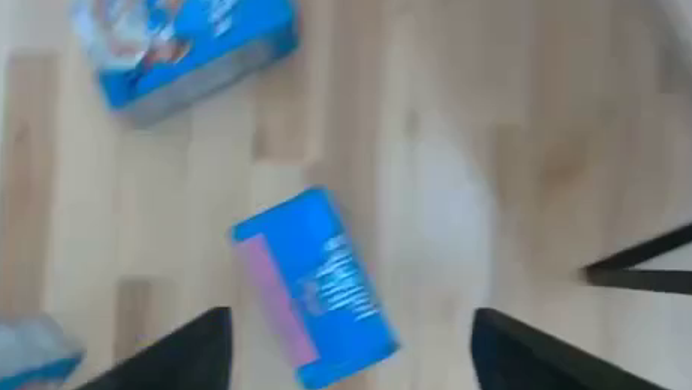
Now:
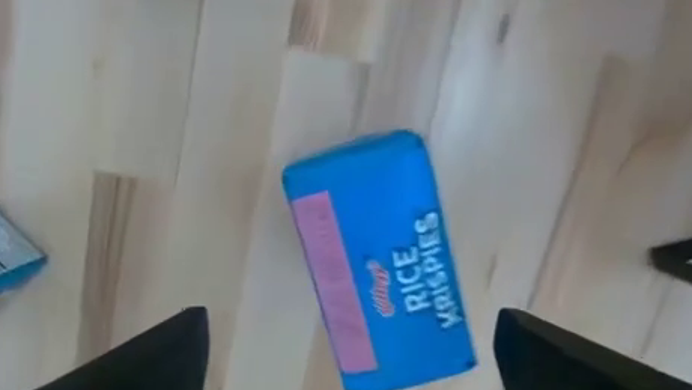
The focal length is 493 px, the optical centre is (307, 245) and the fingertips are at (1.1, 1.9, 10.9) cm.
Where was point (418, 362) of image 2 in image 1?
[351, 349]
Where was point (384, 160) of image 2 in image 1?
[299, 207]
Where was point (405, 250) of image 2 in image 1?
[321, 265]
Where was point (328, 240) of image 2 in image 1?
[266, 266]
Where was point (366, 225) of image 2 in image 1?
[293, 252]
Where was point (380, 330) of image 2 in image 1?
[315, 328]
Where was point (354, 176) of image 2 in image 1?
[280, 221]
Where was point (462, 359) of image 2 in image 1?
[384, 342]
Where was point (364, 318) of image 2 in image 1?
[302, 321]
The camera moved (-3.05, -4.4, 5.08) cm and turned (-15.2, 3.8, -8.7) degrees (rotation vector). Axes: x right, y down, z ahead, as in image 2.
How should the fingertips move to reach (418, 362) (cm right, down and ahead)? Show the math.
Same point in image 1: (351, 349)
Lens distortion: small
With the camera's turn undone = (351, 349) rotated by (15.2, -3.8, 8.7) degrees = (312, 220)
Disparity in y = 220 - 362 = -142 px
Pixels from centre = 220 - 245 = -25 px
Depth = (focal length * move down - pixels from centre * move ahead) / disparity = (493 * (-4.4) - (-25) * 5.08) / (-142) = (-2169.2 - (-127)) / (-142) = -2042.2 / (-142) = 14.4 cm
Right of the camera = (x - centre x) * depth / focal length = (418 - 307) * 14.4 / 493 = 3.2 cm
Down from the camera = (y - centre y) * depth / focal length = (362 - 245) * 14.4 / 493 = 3.4 cm
Offset = (right, down, depth) - fingertips = (3.2, 3.4, 14.4) - (1.1, 1.9, 10.9) = (2.1, 1.5, 3.5) cm
Between the fingers? no
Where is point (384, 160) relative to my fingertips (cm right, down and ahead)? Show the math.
Same point in image 1: (299, 207)
Lens distortion: small
With the camera's turn undone = (299, 207) rotated by (15.2, -3.8, 8.7) degrees = (281, 66)
Disparity in x = 281 - 384 = -103 px
Pixels from centre = 281 - 307 = -26 px
Depth = (focal length * move right - pixels from centre * move ahead) / disparity = (493 * (-3.05) - (-26) * 5.08) / (-103) = (-1503.65 - (-132.08)) / (-103) = -1371.57 / (-103) = 13.3 cm
Right of the camera = (x - centre x) * depth / focal length = (384 - 307) * 13.3 / 493 = 2.1 cm
Down from the camera = (y - centre y) * depth / focal length = (160 - 245) * 13.3 / 493 = -2.3 cm
Offset = (right, down, depth) - fingertips = (2.1, -2.3, 13.3) - (1.1, 1.9, 10.9) = (1.0, -4.2, 2.4) cm
Between the fingers? no
